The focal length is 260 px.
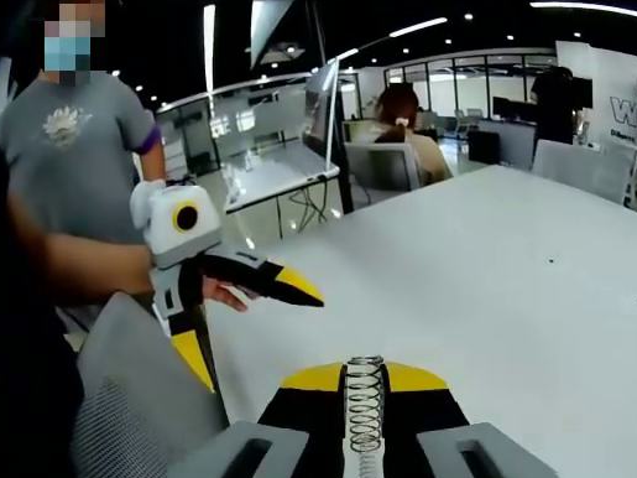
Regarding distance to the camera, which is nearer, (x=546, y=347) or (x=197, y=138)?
(x=546, y=347)

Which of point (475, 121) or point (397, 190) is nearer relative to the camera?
point (397, 190)

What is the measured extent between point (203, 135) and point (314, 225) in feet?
17.026

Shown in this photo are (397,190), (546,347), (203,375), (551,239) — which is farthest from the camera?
(397,190)

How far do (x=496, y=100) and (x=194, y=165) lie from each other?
624.9cm

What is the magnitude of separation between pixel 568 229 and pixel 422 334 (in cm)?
51.8

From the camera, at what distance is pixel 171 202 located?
0.675ft

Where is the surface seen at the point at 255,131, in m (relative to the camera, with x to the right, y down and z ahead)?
(-1.350, -2.198, 5.011)

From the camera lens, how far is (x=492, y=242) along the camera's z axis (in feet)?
1.527

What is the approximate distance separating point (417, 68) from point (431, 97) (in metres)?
0.745

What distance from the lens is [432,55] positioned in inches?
168.49

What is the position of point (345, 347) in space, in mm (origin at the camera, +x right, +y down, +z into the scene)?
(34, 145, 330)

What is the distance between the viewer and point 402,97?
3.419ft

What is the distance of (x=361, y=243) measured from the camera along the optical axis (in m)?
0.574

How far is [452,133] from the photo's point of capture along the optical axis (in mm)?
4797

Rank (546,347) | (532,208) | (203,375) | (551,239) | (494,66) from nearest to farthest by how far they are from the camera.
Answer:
(203,375) < (546,347) < (551,239) < (532,208) < (494,66)

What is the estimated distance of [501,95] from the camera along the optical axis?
3.720 m

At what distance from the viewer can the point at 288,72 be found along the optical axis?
458.1 centimetres

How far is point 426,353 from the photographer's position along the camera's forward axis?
0.944ft

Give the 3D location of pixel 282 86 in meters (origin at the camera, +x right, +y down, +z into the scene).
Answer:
(-0.830, -3.127, 4.719)

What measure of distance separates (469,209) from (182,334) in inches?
27.46

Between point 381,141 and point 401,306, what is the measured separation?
90.2cm

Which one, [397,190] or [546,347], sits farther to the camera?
[397,190]
